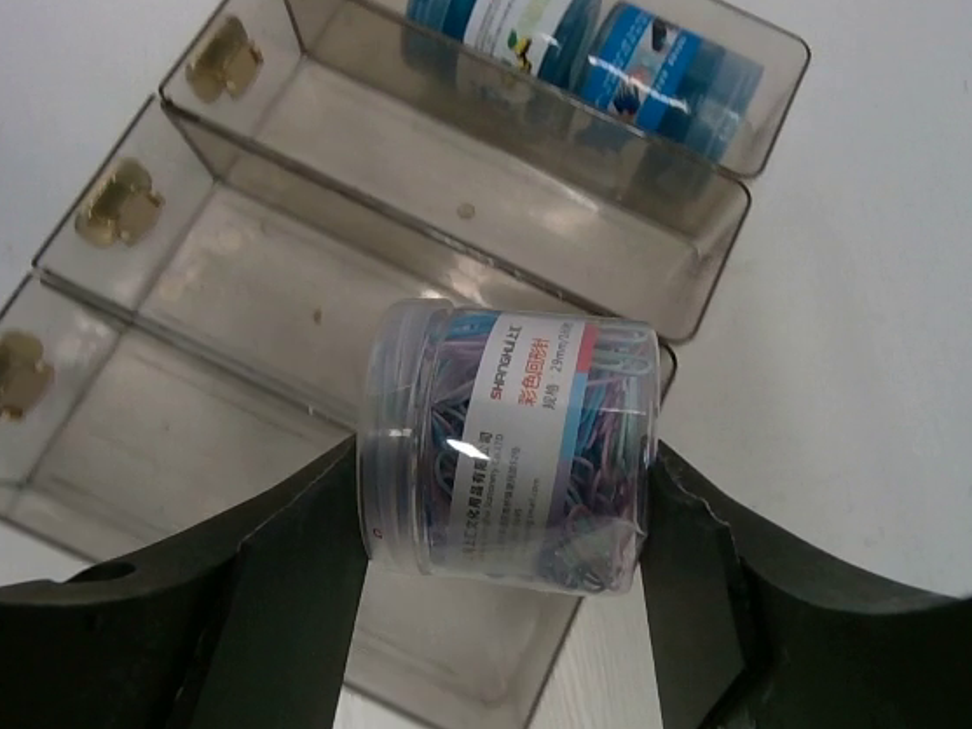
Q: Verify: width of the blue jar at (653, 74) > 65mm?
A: Nope.
